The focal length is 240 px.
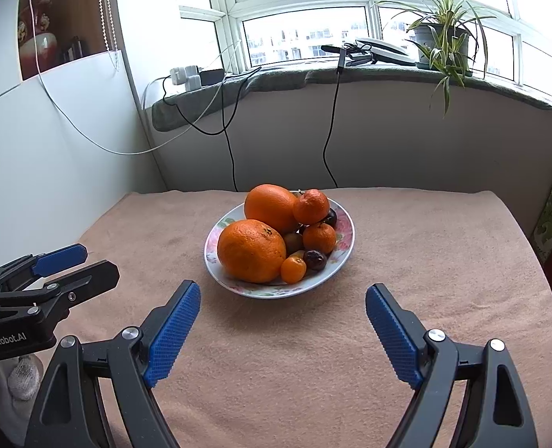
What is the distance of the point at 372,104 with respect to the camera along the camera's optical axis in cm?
40.3

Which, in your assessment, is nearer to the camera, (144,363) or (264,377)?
(144,363)

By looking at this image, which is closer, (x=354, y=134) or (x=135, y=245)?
(x=135, y=245)

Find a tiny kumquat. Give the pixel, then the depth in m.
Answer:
(293, 269), 0.230 m

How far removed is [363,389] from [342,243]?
15.6 cm

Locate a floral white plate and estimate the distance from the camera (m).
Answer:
(344,224), 0.277 m

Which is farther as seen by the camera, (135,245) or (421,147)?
(421,147)

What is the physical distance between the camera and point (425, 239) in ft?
0.875

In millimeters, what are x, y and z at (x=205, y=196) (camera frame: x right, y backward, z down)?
(-134, -446, -52)

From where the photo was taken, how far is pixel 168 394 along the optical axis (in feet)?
0.549

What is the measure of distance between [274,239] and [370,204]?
18.0cm

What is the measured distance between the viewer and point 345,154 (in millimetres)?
477

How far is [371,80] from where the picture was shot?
37.4cm

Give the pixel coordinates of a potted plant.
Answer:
(442,40)

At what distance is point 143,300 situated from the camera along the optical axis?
269mm

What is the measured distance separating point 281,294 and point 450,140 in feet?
1.549

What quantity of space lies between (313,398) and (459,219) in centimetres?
30.2

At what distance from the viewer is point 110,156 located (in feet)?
1.576

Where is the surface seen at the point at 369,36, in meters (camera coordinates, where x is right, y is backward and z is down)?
(0.446, -0.831, -0.901)

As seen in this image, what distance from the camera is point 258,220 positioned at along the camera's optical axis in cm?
26.4
